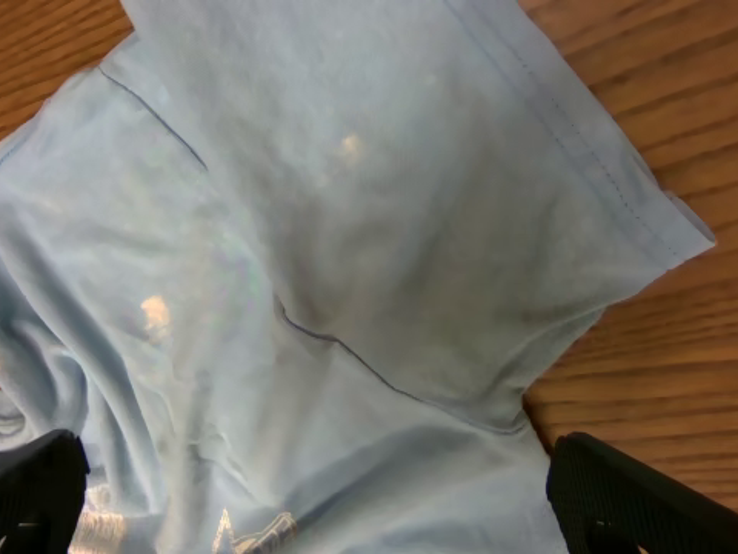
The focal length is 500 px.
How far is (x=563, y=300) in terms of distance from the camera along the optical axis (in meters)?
0.18

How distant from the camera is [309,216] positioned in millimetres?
183

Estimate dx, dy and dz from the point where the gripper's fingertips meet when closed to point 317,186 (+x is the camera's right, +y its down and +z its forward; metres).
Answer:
(-0.009, -0.067, 0.085)

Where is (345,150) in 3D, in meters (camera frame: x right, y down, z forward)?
(-0.009, -0.044, 0.174)

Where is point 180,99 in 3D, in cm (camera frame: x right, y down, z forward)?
(-6.9, -6.6, 17.7)

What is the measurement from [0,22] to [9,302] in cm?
11.9

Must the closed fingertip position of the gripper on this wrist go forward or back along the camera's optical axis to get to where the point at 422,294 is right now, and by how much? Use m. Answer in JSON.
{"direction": "forward", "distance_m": 0.091}

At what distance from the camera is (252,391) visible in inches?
8.26

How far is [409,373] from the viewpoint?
19.6 centimetres

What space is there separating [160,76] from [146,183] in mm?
41

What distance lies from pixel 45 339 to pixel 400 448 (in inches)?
6.59

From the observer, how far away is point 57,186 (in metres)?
0.20

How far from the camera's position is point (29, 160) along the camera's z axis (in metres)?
0.19

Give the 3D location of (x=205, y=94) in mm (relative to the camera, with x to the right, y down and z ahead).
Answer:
(-59, -66, 175)

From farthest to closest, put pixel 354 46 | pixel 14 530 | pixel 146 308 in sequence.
pixel 146 308 > pixel 354 46 > pixel 14 530

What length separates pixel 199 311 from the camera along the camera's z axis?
7.97 inches

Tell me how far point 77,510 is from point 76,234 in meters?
0.15

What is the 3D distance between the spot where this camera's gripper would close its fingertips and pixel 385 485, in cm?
13.0

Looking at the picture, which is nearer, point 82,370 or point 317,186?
point 317,186

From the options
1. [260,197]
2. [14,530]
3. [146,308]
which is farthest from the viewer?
[146,308]

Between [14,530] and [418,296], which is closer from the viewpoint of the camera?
[14,530]

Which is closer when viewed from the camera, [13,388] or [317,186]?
[317,186]

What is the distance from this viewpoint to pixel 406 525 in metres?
0.21

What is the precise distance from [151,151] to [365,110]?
84 millimetres

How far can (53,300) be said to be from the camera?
210mm

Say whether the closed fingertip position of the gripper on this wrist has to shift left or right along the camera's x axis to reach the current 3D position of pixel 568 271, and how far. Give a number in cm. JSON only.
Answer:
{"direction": "right", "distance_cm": 7.6}

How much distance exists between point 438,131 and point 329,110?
1.48 inches
